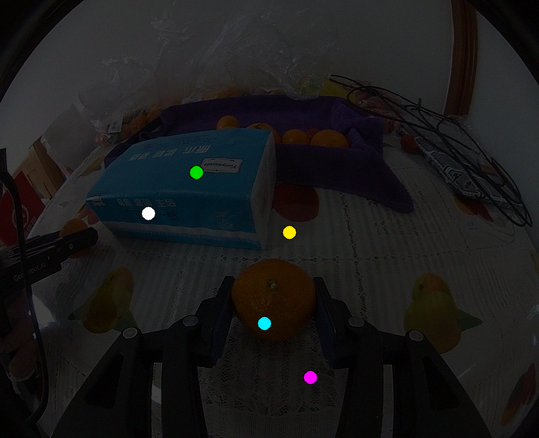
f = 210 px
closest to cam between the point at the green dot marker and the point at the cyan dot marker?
The point at the cyan dot marker
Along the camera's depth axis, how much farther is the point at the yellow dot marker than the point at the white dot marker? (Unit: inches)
1.2 in
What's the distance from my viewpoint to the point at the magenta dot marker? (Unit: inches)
3.5 in
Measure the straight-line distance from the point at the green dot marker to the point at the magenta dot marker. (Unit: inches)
5.2 in
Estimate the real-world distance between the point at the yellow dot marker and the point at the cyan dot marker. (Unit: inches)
3.2 in
